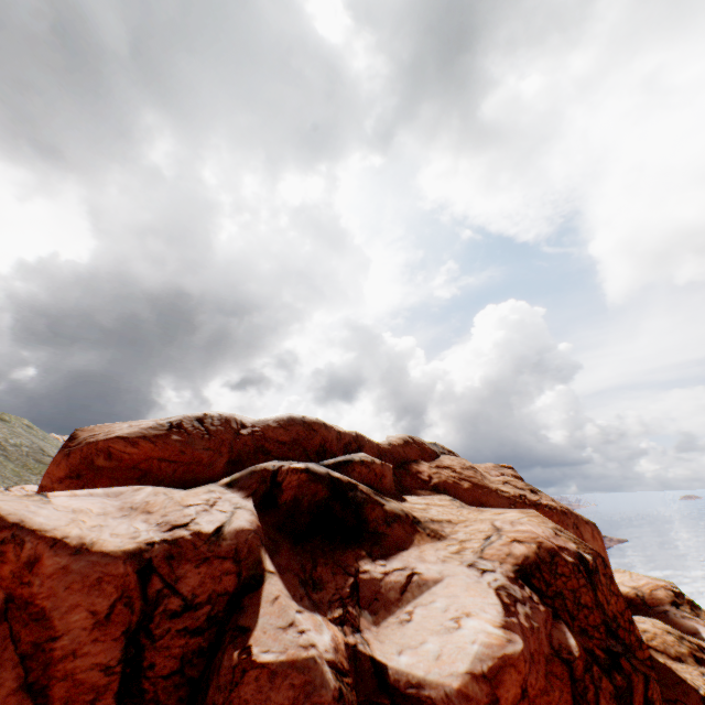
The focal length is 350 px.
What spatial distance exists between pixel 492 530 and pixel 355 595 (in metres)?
8.98

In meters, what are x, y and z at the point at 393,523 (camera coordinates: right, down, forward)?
(2.31, 9.60, 19.75)

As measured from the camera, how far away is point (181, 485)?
2277cm

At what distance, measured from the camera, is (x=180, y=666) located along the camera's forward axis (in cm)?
1186

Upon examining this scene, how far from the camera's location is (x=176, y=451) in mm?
22922

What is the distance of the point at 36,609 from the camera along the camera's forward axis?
1091 centimetres

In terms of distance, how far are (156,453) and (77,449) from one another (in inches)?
200

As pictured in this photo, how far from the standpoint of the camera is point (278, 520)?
60.9ft

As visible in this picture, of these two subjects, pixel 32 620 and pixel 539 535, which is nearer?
pixel 32 620

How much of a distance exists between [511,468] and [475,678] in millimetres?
41532

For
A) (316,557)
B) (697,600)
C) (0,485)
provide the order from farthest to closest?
1. (697,600)
2. (0,485)
3. (316,557)

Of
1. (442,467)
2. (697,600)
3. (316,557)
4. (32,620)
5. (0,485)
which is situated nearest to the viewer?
(32,620)

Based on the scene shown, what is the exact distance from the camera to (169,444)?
74.9 ft

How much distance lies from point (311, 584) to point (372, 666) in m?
3.87

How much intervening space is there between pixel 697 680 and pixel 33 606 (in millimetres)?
29380

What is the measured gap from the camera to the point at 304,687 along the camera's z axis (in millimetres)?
10445

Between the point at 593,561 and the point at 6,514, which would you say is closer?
the point at 6,514

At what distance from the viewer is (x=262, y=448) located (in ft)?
83.0

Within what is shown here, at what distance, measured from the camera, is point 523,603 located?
46.0 feet

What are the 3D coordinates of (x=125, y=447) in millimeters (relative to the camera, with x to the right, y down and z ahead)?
(-13975, 5854, 21656)

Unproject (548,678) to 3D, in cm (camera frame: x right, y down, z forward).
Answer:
(677, 1127, 1220)

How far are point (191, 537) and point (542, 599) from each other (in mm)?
15028

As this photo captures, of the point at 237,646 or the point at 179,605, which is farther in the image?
the point at 179,605
